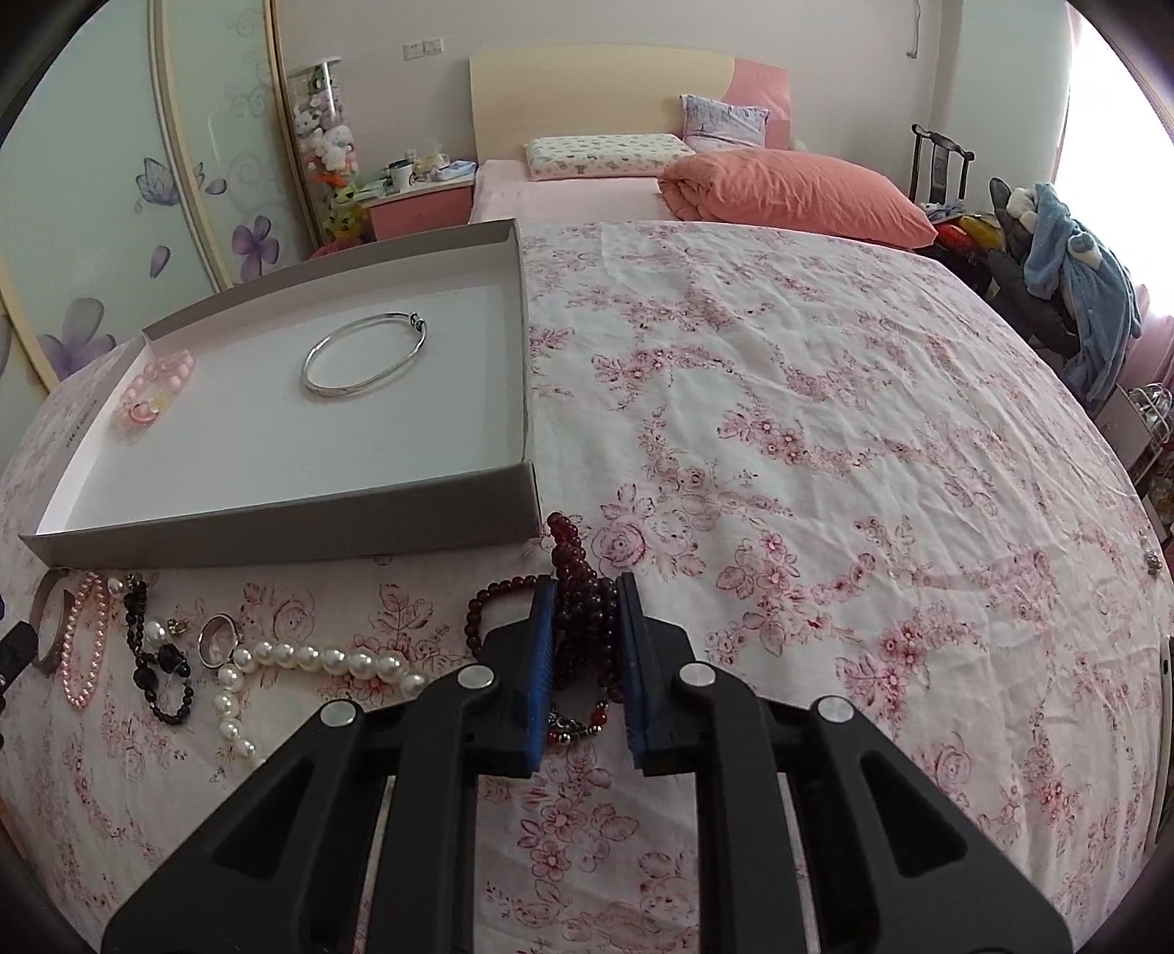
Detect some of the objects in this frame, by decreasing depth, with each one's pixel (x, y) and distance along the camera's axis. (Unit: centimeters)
pink nightstand: [426, 205], 150.5 cm
patterned pillow: [710, 125], 148.1 cm
patterned pillow: [617, 155], 135.7 cm
white gray box: [246, 465], 16.2 cm
white pearl necklace: [391, 668], 10.8 cm

